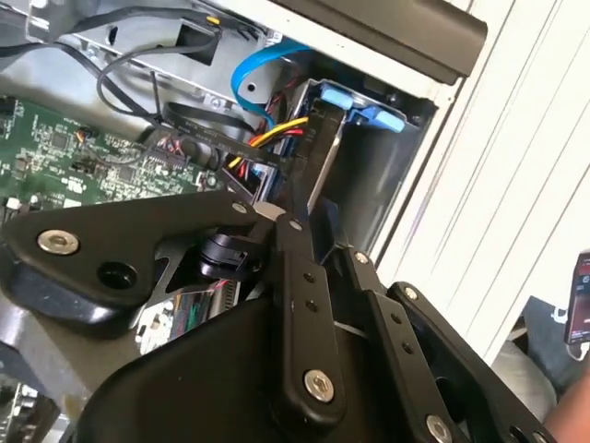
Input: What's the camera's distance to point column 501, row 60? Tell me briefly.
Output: Somewhere near 0.357 metres.
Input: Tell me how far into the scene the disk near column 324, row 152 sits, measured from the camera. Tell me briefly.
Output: Roughly 0.202 metres from the viewpoint.
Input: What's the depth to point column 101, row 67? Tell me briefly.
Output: Somewhere near 0.299 metres.
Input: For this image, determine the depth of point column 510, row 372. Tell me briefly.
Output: About 0.716 metres.
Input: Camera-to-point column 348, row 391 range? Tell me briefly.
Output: Somewhere near 0.072 metres.
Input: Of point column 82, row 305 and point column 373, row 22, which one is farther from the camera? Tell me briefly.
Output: Probably point column 373, row 22.
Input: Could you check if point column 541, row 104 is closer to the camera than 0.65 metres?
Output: Yes
